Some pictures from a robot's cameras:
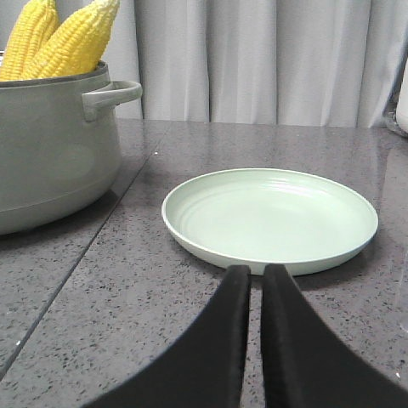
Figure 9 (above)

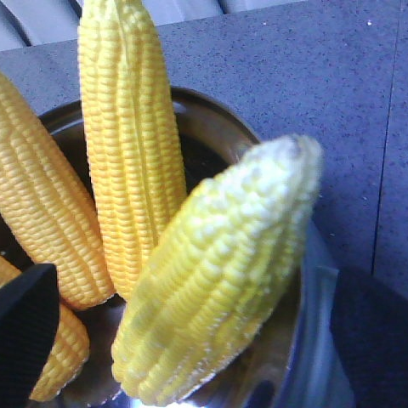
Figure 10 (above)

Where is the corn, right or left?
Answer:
left
